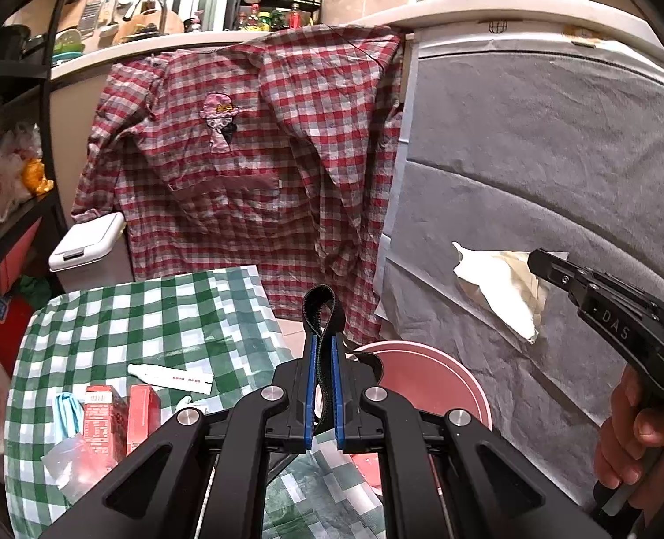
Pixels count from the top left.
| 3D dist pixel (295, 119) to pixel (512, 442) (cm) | 67.8 |
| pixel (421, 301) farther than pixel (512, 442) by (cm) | 18.0 |
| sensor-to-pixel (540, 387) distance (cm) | 25.9 |
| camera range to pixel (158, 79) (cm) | 45.5 |
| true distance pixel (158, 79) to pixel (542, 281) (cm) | 83.1 |
